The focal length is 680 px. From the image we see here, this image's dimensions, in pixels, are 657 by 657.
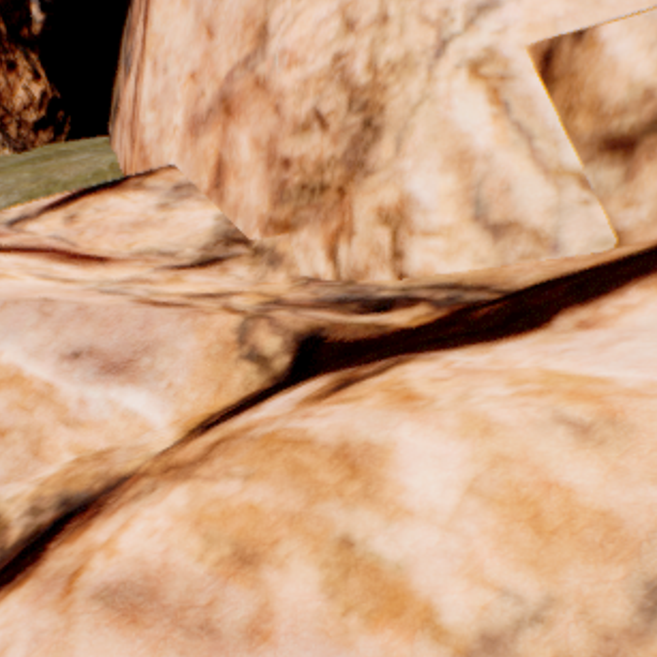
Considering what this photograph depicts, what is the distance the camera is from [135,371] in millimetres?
5070

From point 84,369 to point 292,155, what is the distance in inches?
123

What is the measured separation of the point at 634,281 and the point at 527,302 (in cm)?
57

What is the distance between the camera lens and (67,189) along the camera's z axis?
1202 cm

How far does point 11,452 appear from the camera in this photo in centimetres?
492

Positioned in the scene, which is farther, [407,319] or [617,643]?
[407,319]

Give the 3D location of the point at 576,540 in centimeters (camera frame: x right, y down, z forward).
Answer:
(92, 80, 259)

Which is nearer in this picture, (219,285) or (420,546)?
(420,546)

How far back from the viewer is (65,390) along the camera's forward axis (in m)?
5.12

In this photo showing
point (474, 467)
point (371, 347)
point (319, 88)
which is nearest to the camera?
point (474, 467)

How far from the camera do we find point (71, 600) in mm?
2946

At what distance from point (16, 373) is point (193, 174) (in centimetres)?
442

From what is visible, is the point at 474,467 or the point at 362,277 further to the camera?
the point at 362,277

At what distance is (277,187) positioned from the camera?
23.8ft

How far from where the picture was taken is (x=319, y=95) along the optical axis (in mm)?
6900

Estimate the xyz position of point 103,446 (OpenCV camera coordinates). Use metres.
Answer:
(-1.63, 0.85, 4.71)

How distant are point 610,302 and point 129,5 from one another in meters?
13.2

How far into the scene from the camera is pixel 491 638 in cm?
245

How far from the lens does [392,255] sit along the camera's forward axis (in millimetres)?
5892

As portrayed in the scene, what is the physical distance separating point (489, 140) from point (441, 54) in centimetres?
95

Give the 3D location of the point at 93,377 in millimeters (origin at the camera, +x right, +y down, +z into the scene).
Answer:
(-1831, 388, 5130)

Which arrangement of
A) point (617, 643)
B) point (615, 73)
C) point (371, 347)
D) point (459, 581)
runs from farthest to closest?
point (615, 73) > point (371, 347) > point (459, 581) > point (617, 643)

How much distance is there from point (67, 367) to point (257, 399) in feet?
5.91
